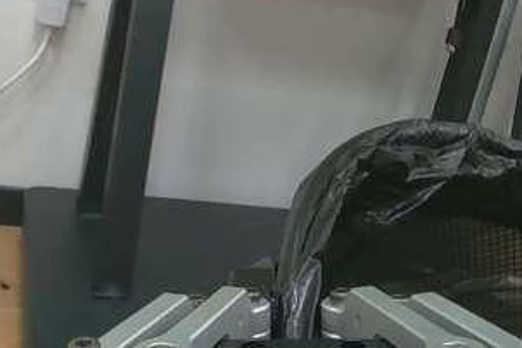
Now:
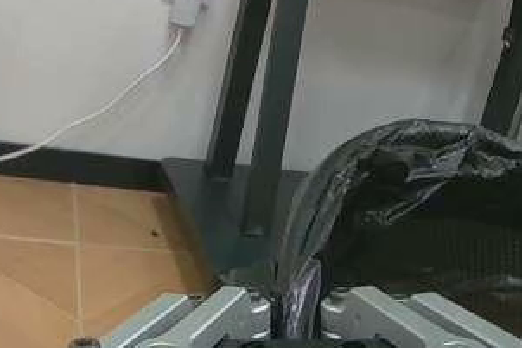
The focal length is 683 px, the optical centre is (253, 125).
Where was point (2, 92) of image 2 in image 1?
out of view
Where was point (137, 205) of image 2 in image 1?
out of view
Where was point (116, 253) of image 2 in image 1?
out of view
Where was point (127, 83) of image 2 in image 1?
out of view
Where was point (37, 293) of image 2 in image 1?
out of view
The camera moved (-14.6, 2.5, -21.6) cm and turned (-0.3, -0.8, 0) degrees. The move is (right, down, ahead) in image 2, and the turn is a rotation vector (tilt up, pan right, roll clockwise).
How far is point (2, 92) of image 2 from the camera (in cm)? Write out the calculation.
Match in image 1: out of view, so can't triangulate
Estimated depth ≈ 113.7 cm
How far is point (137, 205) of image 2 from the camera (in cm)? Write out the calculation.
Match in image 1: out of view, so can't triangulate
Estimated depth ≈ 118.2 cm
